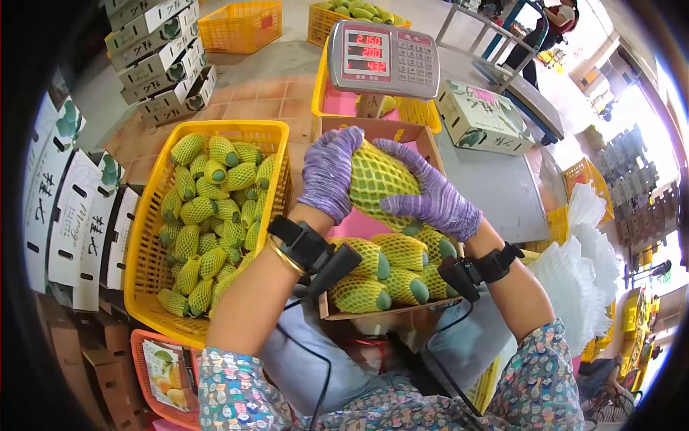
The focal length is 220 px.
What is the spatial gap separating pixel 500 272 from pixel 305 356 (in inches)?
11.42

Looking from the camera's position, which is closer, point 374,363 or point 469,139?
point 374,363

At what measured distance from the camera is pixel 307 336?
0.296 m

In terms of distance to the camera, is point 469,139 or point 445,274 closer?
point 445,274

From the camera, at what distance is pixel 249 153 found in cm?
57.6

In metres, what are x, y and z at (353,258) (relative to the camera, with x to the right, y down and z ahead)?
(-0.007, 0.045, 0.234)

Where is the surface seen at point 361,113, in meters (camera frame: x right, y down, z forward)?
(0.004, -0.259, 0.515)

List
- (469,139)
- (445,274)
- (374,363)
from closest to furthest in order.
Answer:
1. (445,274)
2. (374,363)
3. (469,139)

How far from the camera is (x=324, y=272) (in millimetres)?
230

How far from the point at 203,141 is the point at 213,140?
0.194ft

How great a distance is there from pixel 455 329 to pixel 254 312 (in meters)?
0.409

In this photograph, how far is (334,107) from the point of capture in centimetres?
92.9

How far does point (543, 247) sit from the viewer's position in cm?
81.8

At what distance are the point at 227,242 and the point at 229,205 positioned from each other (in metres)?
0.124

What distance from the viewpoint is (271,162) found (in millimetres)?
568

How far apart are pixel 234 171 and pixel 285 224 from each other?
1.479 feet

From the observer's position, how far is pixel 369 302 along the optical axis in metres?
0.349

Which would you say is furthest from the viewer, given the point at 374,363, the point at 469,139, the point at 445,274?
the point at 469,139

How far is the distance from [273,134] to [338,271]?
0.536m

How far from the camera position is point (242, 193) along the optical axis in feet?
2.099

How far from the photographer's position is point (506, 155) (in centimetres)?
86.0

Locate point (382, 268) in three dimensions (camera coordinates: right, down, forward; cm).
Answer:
(3.8, 8.8, 36.8)
